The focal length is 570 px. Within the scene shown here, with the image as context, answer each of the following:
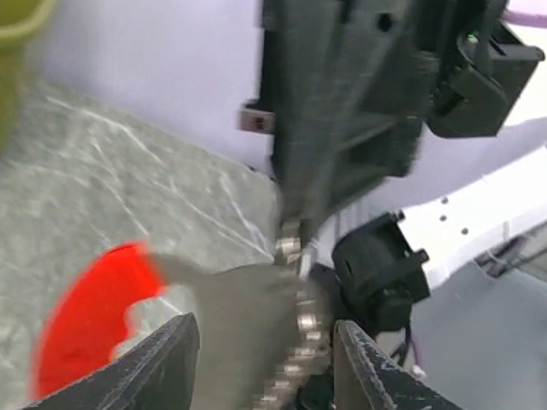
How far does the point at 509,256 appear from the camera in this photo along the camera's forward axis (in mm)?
811

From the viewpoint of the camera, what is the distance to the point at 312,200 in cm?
17.7

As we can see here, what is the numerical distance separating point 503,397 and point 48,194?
545mm

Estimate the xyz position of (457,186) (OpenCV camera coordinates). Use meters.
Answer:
(0.261, -0.026, 0.812)

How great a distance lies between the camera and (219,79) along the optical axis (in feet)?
2.464

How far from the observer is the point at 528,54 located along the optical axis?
33.2 centimetres

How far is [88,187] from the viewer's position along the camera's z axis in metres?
0.606

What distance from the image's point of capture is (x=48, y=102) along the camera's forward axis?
68.3 centimetres

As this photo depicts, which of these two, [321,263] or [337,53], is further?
[321,263]

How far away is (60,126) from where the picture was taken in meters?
0.661

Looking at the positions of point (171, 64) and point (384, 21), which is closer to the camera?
point (384, 21)

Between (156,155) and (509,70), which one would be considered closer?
(509,70)

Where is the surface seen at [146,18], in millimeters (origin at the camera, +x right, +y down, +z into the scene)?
(-153, -223, 715)

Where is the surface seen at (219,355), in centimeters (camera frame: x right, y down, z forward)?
(-1.8, 5.1, 19.1)

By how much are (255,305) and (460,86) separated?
0.199 metres

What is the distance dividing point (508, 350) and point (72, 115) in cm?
60.7

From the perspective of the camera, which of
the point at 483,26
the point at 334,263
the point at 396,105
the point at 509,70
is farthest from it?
the point at 334,263

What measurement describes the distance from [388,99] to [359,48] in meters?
0.035

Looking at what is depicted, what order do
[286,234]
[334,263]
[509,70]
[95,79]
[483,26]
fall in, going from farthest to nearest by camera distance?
[95,79], [334,263], [509,70], [483,26], [286,234]

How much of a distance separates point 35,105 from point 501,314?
641 mm

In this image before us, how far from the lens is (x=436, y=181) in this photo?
0.811 meters

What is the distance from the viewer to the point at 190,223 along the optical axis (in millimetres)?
632

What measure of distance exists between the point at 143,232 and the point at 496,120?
0.376 meters
